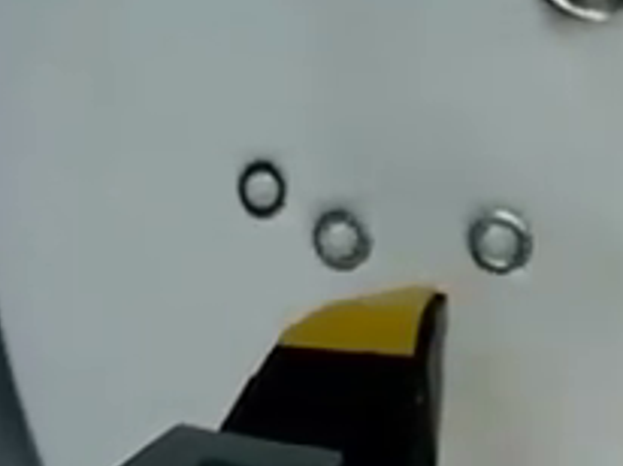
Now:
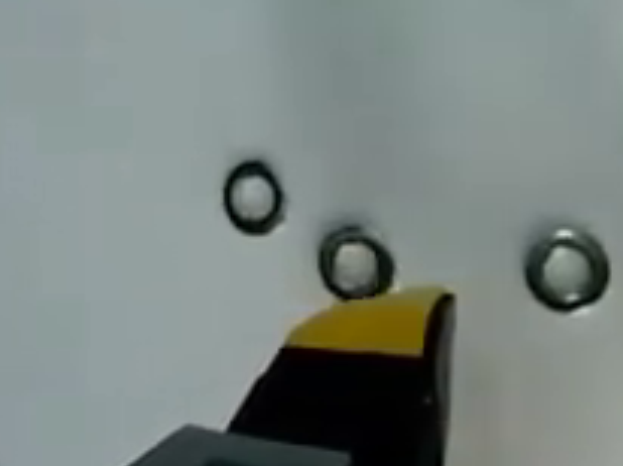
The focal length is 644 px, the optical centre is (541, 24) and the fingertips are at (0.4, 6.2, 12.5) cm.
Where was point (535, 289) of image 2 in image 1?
[476, 256]
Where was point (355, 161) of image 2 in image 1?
[341, 152]
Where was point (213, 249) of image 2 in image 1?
[228, 232]
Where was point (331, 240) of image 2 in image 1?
[322, 221]
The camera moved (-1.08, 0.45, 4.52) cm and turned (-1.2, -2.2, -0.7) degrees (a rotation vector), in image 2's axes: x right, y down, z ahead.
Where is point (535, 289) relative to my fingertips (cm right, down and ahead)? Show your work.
In image 1: (476, 256)
Lens distortion: significant, but it mostly cancels in the depth
With the camera's turn undone = (476, 256) rotated by (1.2, 2.2, 0.7) degrees = (499, 240)
Disparity in y = 240 - 289 = -49 px
Pixels from centre = 240 - 24 = 216 px
Depth = (focal length · move down - pixels from centre · move ahead) / disparity = (644 · 0.45 - 216 · 4.52) / (-49) = (289.8 - 976.32) / (-49) = -686.52 / (-49) = 14.0 cm
Right of the camera ≈ -0.1 cm
Down from the camera ≈ 6.1 cm
Offset = (right, down, depth) - fingertips = (-0.1, 6.1, 14.0) - (0.4, 6.2, 12.5) = (-0.5, -0.1, 1.5) cm
Between the fingers? maybe
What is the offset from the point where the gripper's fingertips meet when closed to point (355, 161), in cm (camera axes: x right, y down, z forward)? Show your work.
In image 1: (341, 152)
Lens distortion: too large to triangulate
Depth ≈ 14.4 cm
Right of the camera ≈ -4.4 cm
Down from the camera ≈ 3.2 cm
Offset = (right, down, depth) - fingertips = (-4.4, 3.2, 14.4) - (0.4, 6.2, 12.5) = (-4.8, -3.0, 1.9) cm
Between the fingers? no
